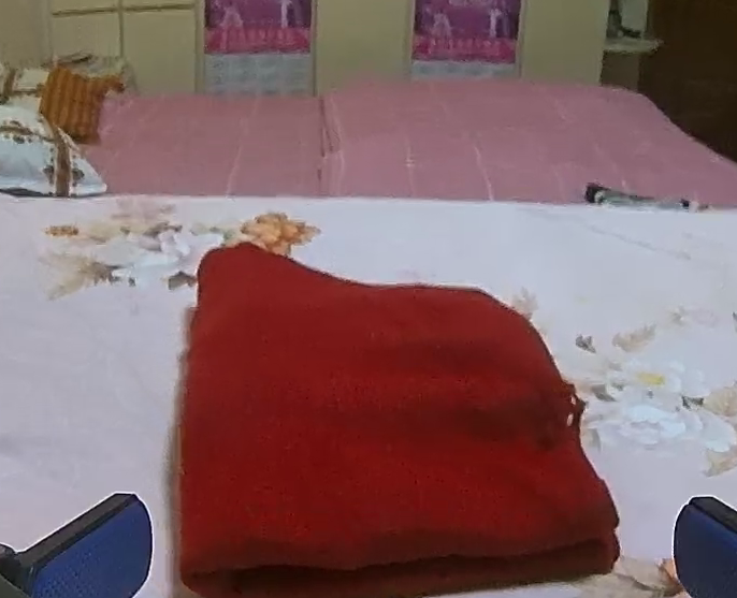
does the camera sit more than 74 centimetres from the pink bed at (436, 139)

Yes.

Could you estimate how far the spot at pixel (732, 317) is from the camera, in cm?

63 centimetres.

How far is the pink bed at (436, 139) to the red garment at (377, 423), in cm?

138 centimetres.

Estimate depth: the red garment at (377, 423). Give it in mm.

410 millimetres.

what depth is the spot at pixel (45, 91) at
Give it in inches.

78 inches.

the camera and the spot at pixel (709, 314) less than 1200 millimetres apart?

Yes.

